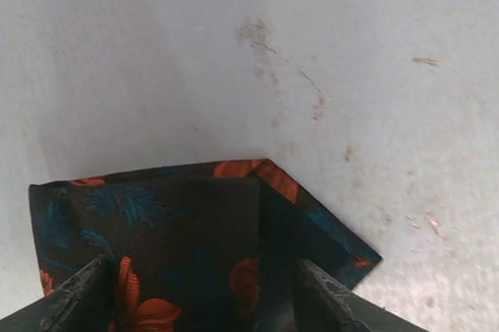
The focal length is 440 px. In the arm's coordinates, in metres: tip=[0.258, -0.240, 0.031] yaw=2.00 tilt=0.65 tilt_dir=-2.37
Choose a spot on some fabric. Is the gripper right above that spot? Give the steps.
Fabric: at (205, 227)
Where the gripper would land: (206, 269)
Gap right in the picture: about 0.005 m
Gap up in the picture: about 0.021 m
Picture right, in the arm's axes = (cos(yaw), sin(yaw)) = (cos(2.00), sin(2.00)) = (-0.416, 0.909)
Picture up, in the arm's axes = (-sin(yaw), cos(yaw)) = (-0.909, -0.416)
Move = gap right * picture right + gap up * picture up = 0.005 * (-0.416, 0.909) + 0.021 * (-0.909, -0.416) = (-0.021, -0.004) m
Goal = tip + move = (0.258, -0.240) + (-0.021, -0.004) = (0.237, -0.244) m
Distance to move = sqrt((-0.021)^2 + (-0.004)^2) = 0.021 m
Lined up (within 0.02 m)? 0.021 >= 0.02, so no
